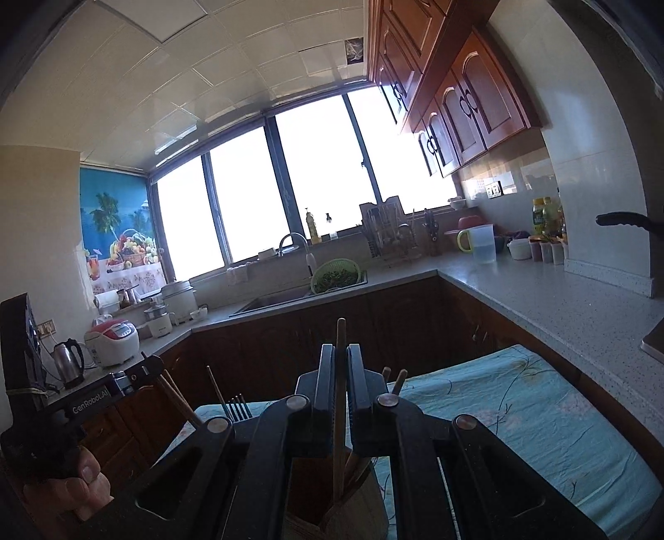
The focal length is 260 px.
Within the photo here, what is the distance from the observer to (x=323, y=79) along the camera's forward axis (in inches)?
59.86

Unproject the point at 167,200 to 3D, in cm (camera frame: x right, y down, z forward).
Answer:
(-161.7, -79.4, 195.2)

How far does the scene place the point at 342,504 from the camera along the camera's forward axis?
122mm

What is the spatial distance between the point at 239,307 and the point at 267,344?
387mm

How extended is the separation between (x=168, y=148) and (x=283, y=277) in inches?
62.39

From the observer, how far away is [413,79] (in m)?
0.883

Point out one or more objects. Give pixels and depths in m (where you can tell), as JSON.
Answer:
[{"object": "holder", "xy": [367, 501], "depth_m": 0.138}, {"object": "fork", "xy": [237, 408]}]

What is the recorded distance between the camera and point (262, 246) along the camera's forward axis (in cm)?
208.1

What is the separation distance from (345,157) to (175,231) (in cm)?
168.1

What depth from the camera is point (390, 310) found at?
1169 millimetres

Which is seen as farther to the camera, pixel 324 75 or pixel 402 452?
pixel 324 75

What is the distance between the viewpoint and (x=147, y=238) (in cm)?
178.1

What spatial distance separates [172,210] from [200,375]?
1581mm

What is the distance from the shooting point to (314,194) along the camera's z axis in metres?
2.004

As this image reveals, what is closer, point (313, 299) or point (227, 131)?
point (313, 299)

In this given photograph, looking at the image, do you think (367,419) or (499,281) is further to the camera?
(499,281)

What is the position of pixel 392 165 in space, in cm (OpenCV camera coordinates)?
(46.3, -100.1, 196.2)

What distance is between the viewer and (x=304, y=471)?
16.6 centimetres
